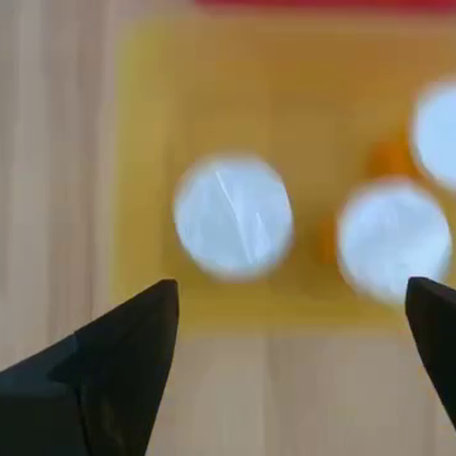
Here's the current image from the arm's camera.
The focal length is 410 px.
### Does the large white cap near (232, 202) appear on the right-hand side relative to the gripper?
Nope.

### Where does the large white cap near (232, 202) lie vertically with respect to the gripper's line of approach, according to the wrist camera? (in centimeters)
1.0 up

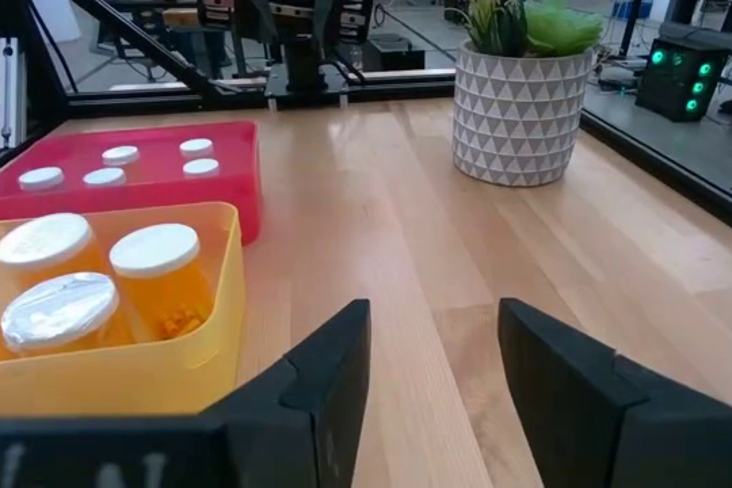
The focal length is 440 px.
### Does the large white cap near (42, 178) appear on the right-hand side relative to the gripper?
Nope.

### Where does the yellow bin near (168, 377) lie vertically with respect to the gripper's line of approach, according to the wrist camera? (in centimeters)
7.1 down

